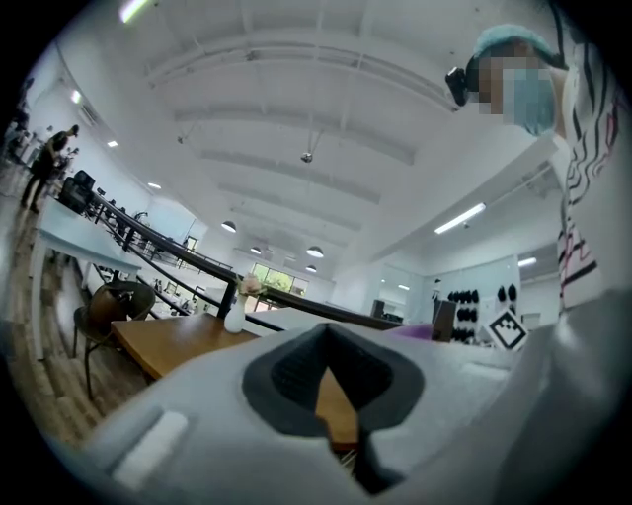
Need depth of the surface at x=454, y=247 from the camera. Measure in centimeters. Reply in plain English.
It's about 330cm away.

Need depth of the surface at x=323, y=194 from the camera. Measure in centimeters. Reply in plain English.
It's about 442cm away.

Need depth of the surface at x=253, y=166 from the camera. Measure in centimeters. Reply in plain English.
It's about 394cm away.

Need depth of the surface at x=397, y=308 from the camera. Measure in centimeters. Reply in plain English.
It's about 410cm away.

Need depth of the surface at x=457, y=224 from the camera. Measure in centimeters. Reply in plain English.
It's about 289cm away.

